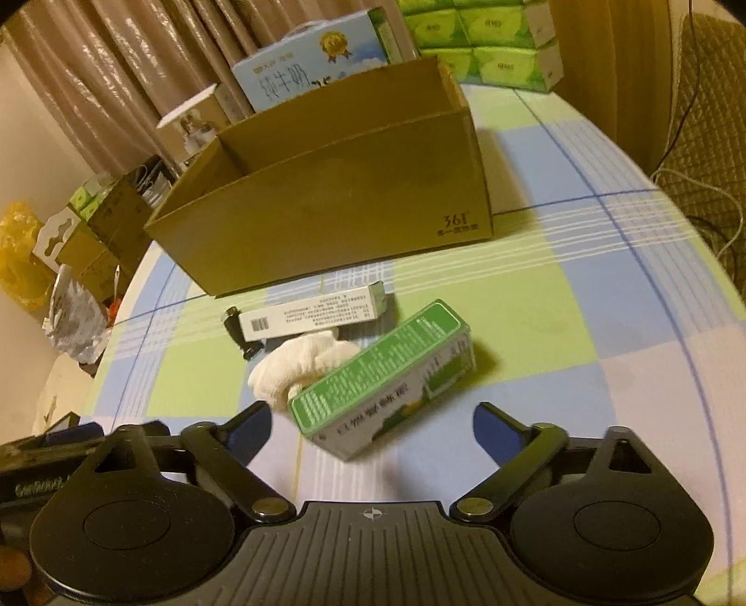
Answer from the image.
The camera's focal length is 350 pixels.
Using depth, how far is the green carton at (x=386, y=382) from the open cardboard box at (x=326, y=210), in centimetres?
16.6 centimetres
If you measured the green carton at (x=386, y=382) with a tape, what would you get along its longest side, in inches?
4.5 inches
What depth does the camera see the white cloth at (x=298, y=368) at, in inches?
9.0 inches
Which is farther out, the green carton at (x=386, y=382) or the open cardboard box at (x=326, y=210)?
the open cardboard box
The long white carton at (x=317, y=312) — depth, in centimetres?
27.7 centimetres
